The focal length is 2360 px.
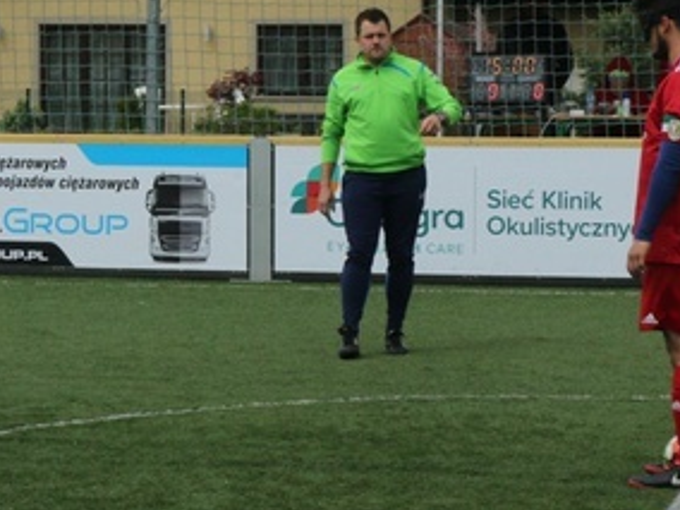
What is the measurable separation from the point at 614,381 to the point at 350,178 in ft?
7.67

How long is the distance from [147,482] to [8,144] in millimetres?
10091

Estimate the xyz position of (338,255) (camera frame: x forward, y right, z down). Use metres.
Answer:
(18.04, -0.01, 0.00)

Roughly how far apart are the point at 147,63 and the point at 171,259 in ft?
5.30

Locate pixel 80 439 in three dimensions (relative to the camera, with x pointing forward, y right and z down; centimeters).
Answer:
(988, -109, 77)

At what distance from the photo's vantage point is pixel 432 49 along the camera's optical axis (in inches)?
785

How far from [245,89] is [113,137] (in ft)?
6.55

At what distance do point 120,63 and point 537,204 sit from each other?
12.0 feet

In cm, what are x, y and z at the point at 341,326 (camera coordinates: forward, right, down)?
(1381, 1, 42)

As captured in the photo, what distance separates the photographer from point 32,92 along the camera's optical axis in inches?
756

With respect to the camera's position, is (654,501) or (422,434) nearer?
(654,501)

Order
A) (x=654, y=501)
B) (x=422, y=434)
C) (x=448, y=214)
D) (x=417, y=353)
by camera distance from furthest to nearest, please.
(x=448, y=214) → (x=417, y=353) → (x=422, y=434) → (x=654, y=501)

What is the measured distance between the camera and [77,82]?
19029 mm

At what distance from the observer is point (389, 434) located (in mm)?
10115

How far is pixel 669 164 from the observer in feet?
28.1

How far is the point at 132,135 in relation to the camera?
18.3 m

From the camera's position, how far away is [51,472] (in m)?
8.94

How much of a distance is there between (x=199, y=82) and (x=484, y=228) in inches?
115

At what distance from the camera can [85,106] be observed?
62.4 ft

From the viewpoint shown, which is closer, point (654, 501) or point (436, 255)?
point (654, 501)

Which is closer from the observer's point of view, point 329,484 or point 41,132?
point 329,484

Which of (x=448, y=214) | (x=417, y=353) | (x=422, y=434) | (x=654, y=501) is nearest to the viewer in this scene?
(x=654, y=501)

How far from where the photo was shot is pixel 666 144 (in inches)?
337
